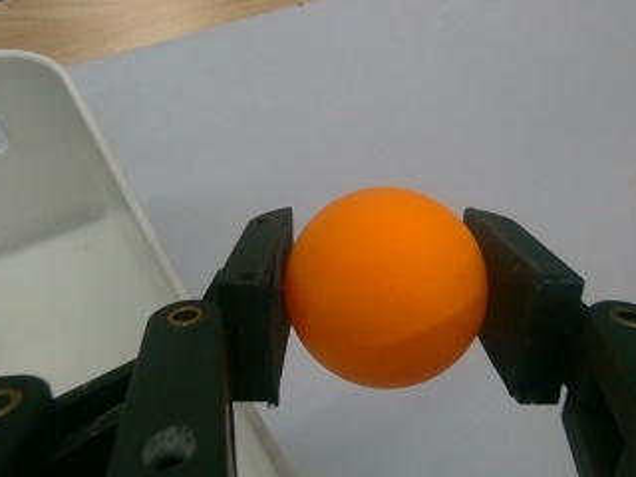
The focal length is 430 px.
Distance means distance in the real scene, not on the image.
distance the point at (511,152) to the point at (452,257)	25.9 cm
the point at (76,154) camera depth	19.7 cm
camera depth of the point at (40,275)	21.6 cm
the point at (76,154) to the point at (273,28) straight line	19.3 cm
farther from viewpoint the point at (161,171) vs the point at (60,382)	The point at (161,171)
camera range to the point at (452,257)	8.4 cm
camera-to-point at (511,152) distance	30.6 cm
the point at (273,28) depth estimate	32.8 cm
